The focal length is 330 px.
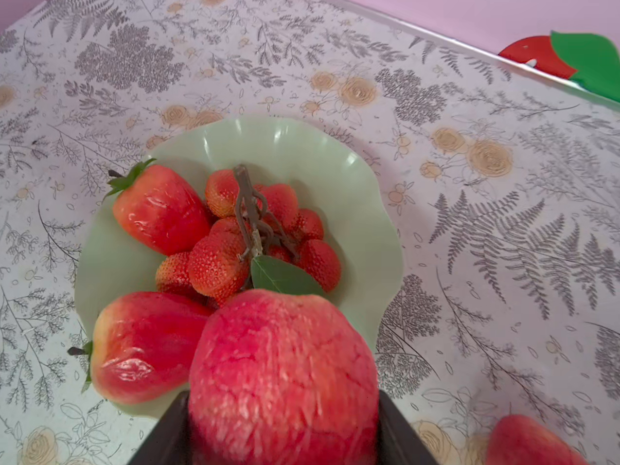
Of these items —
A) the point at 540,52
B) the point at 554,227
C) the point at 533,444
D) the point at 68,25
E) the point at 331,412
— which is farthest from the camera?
the point at 68,25

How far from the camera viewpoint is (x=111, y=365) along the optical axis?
14.4 cm

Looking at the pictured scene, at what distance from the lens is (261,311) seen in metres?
0.083

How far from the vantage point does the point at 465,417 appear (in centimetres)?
24.3

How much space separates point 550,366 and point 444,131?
0.209 meters

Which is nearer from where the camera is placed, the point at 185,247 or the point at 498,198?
the point at 185,247

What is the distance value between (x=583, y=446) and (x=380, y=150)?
0.837 ft

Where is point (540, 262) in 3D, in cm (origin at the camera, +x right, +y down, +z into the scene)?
(18.6, 2.3, 28.6)

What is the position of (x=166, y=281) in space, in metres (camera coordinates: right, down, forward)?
(-0.097, 0.031, 0.213)

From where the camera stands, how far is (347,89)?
1.202ft

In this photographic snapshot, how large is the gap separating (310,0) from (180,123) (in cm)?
24.1

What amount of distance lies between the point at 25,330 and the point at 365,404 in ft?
1.061

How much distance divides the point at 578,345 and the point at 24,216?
1.639 ft

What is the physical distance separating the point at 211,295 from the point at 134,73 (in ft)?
1.085

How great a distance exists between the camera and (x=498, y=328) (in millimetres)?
266

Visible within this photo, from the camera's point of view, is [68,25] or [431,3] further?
[68,25]

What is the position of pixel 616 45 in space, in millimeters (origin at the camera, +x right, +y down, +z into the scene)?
(292, -169, 336)

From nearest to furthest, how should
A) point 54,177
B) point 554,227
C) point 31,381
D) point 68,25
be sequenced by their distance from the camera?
point 31,381 → point 554,227 → point 54,177 → point 68,25

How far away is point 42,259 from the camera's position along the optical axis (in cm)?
29.1

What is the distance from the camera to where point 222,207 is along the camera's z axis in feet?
0.757

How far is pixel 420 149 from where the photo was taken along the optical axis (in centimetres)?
33.2

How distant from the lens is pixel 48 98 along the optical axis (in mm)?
371

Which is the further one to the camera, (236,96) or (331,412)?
(236,96)
